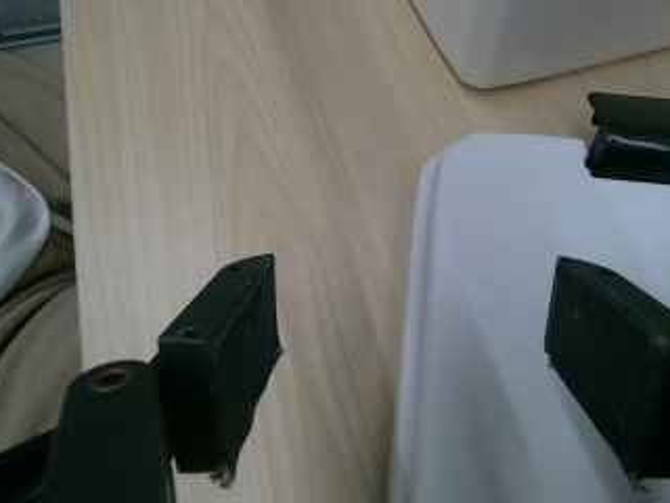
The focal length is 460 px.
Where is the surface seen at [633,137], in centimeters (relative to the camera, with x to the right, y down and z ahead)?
(9.9, -3.8, 14.3)

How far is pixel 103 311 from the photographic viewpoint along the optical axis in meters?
0.170

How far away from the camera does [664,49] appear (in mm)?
208

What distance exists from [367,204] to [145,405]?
13.3 cm

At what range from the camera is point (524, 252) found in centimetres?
13.9

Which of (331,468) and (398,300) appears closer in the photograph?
(331,468)

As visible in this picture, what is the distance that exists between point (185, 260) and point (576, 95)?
18.4 centimetres

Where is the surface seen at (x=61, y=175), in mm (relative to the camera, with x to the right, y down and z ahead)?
(-180, -51, 313)

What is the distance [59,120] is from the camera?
0.321 meters

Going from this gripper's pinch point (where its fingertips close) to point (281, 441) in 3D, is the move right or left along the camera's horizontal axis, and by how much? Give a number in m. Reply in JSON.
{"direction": "left", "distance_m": 0.034}

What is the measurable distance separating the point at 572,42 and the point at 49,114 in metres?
0.324

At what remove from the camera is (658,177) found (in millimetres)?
145

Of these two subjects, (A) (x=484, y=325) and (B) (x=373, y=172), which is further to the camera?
(B) (x=373, y=172)

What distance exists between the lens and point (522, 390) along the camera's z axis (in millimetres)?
122

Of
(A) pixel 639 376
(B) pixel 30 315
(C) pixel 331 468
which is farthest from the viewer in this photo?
(B) pixel 30 315

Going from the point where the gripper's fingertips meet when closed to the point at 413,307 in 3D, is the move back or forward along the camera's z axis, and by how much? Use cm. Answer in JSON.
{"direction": "forward", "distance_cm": 3.7}

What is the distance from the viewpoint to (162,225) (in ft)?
0.602

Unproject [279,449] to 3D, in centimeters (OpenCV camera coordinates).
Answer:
(-1.7, 6.3, 14.6)

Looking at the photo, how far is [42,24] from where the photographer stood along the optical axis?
1.132 metres

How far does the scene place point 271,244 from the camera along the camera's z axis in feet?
0.579

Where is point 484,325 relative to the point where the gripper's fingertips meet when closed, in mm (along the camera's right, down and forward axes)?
(27, 15, 19)

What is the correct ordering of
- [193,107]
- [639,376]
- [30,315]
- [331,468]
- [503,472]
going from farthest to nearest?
[30,315] > [193,107] > [331,468] > [503,472] > [639,376]

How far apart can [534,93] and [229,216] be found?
14.6cm

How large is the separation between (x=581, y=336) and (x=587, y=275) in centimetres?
1.2

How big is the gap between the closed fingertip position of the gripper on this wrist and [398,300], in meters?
0.054

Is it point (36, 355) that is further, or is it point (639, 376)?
point (36, 355)
